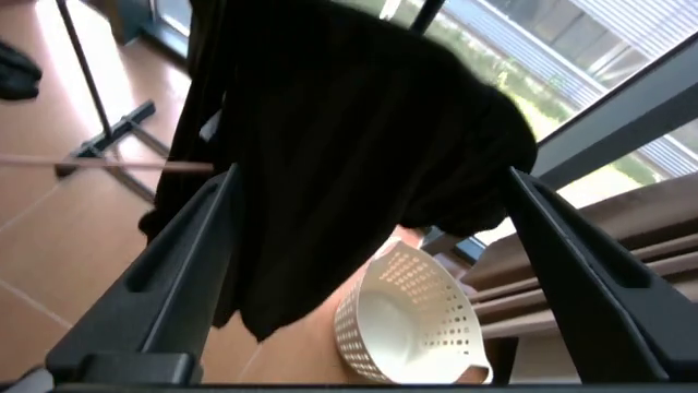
| camera depth of point <28, 22> (centimetres) | 127.1 |
| point <663, 189> depth (centimetres) | 76.9 |
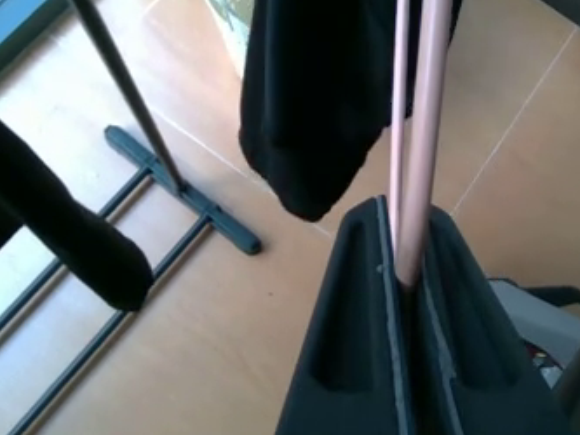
| camera depth of point <486, 42> (centimetres) | 134.2 |
| point <136, 166> depth (centimetres) | 125.3 |
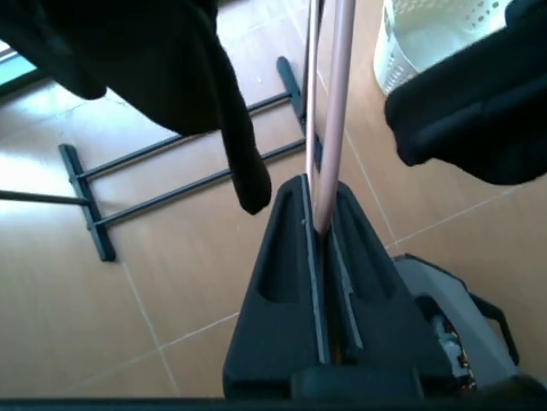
| camera depth of point <201, 255> (centimetres) | 122.1 |
| point <97, 232> depth (centimetres) | 122.4 |
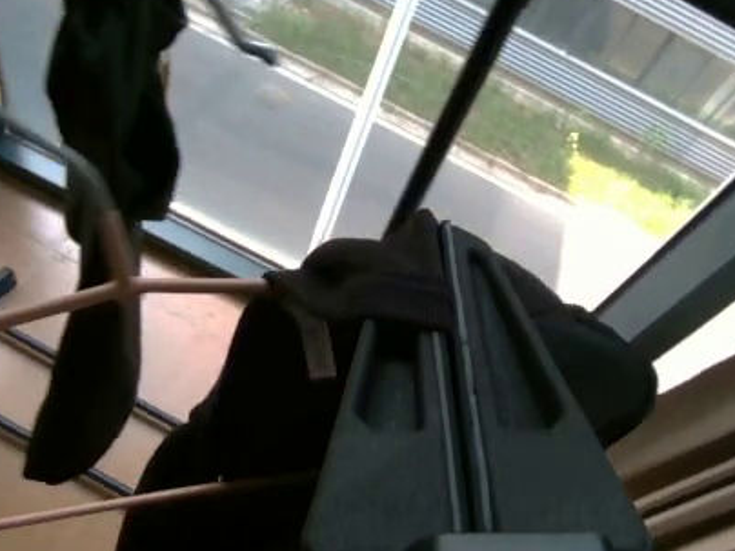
| camera depth of point <541, 184> (centimetres) | 102.8 |
| point <603, 106> depth (centimetres) | 87.9 |
